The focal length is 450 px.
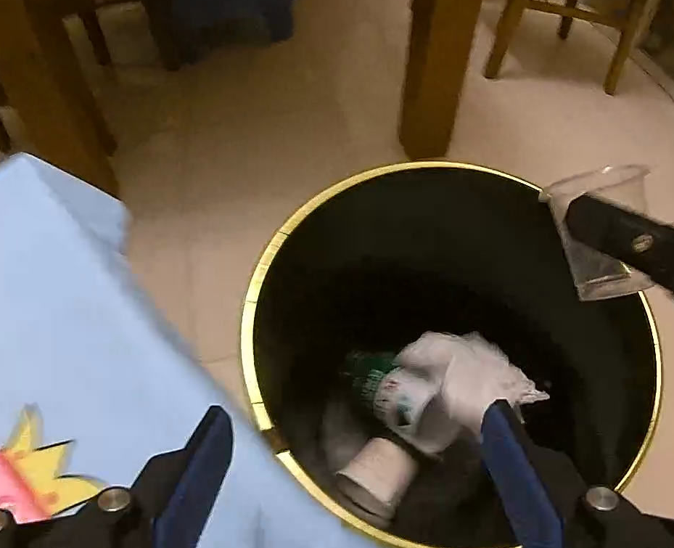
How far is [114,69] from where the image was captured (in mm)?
1222

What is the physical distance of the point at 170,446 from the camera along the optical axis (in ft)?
0.543

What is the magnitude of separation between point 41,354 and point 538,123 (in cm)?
115.3

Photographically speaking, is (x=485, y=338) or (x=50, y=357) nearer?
(x=50, y=357)

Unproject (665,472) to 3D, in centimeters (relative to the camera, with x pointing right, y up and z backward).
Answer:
(56.2, -33.2, -55.2)

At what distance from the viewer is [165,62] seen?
3.840ft

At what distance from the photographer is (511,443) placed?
0.297 ft

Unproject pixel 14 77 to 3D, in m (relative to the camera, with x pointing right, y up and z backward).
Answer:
(-0.529, 0.329, -0.534)

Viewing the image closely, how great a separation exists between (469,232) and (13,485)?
338mm

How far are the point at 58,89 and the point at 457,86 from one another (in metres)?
0.720

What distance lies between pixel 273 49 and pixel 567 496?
1394mm

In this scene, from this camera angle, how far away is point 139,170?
3.085ft

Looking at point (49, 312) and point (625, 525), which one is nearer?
point (625, 525)

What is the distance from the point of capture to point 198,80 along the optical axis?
44.95 inches

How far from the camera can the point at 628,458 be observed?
0.626 ft

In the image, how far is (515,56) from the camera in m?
1.223

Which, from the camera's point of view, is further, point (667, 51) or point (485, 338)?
point (667, 51)

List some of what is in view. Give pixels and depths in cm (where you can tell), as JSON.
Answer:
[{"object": "green-printed wrapper", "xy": [375, 378], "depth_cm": 40.1}, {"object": "clear plastic cup", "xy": [604, 274]}, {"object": "crumpled white tissue", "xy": [461, 378]}, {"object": "wooden dining table leg", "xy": [448, 14], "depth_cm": 63.6}, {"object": "white paper cup", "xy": [378, 472], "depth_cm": 36.0}]
